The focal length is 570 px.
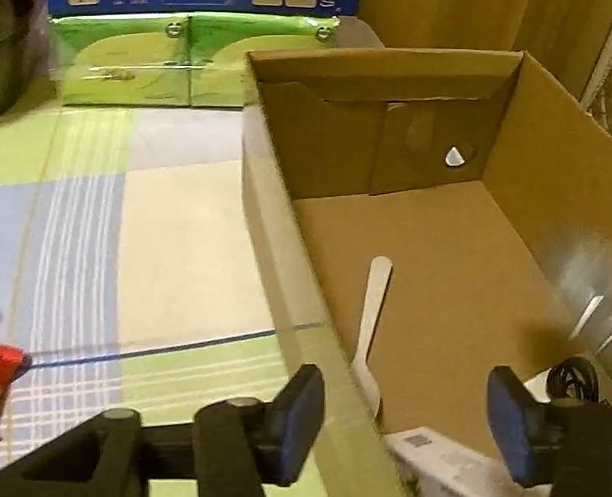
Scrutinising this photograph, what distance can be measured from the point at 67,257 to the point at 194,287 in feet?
0.324

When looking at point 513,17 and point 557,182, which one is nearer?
point 557,182

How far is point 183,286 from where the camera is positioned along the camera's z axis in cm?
37.5

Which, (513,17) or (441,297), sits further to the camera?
(513,17)

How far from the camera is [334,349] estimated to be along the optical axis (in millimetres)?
200

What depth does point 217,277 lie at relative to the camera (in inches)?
15.03

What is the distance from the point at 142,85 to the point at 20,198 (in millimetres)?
151

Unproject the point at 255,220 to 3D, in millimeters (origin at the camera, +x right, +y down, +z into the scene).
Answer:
(-32, -17, 359)

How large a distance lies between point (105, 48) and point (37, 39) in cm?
9.9

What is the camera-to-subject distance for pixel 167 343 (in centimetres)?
34.3

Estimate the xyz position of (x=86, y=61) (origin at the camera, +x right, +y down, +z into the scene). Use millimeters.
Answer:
(-201, -162, 463)

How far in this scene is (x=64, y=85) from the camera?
0.480 m

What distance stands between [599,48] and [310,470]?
87.0 cm

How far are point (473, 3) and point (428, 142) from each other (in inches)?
16.55

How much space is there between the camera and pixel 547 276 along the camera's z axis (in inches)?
15.72

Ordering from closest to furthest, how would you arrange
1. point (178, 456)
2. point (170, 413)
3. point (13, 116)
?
point (178, 456)
point (170, 413)
point (13, 116)

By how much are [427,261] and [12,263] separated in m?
0.304

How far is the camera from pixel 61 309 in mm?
351

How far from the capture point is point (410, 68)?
0.367 metres

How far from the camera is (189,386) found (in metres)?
0.324

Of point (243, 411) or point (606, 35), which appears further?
point (606, 35)

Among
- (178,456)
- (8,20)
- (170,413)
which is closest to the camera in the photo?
(178,456)

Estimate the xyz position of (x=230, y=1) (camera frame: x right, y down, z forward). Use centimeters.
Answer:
(-6.9, -20.5, 44.3)
